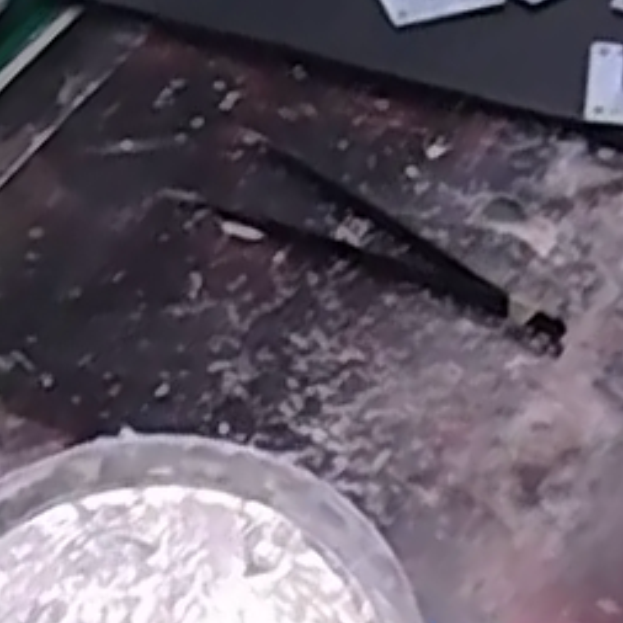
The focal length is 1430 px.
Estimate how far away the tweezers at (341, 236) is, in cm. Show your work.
Edge pixels: (167, 187), (564, 348)
Actual span across the line of sight ≈ 13.1 cm
Span in the image = √((564 - 167)² + (348 - 187)²) = 428 px
Depth = focal length × actual span / span in the image = 1430 × 13.1 / 428 = 43.8 cm
